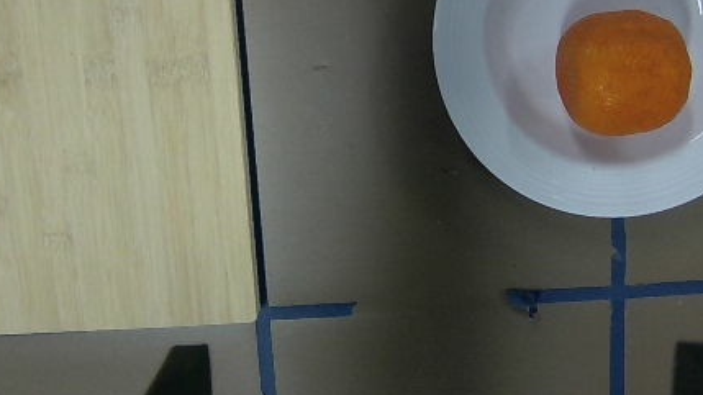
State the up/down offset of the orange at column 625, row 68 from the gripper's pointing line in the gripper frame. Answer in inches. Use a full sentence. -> The gripper's vertical error to the orange at column 625, row 68, expressed in its own frame, is 1.7 inches up.
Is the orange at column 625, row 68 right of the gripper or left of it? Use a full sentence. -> In the photo, the orange at column 625, row 68 is found to the right of the gripper.
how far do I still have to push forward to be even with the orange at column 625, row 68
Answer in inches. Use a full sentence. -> Counting only the direction the gripper points, the orange at column 625, row 68 is ahead of the jaw tips by 10.1 inches.
